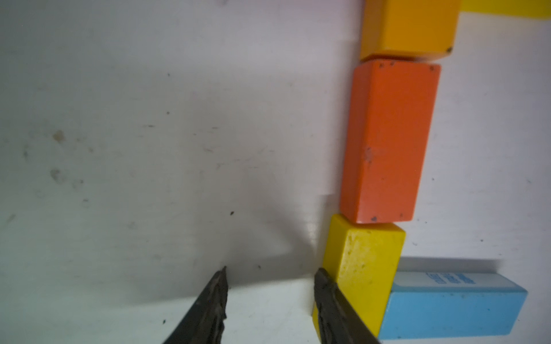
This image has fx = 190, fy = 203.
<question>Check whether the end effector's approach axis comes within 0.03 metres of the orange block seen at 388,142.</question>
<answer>no</answer>
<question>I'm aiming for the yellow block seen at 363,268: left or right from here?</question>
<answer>right</answer>
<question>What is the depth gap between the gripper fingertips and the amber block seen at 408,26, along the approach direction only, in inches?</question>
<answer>about 0.7 inches</answer>
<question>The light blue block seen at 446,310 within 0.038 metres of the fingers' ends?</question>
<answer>no</answer>
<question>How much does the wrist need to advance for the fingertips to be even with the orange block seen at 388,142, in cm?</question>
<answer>about 1.0 centimetres</answer>
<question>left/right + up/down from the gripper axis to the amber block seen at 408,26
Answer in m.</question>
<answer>right by 0.046 metres, up by 0.099 metres</answer>
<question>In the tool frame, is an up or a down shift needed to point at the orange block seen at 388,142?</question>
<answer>up</answer>
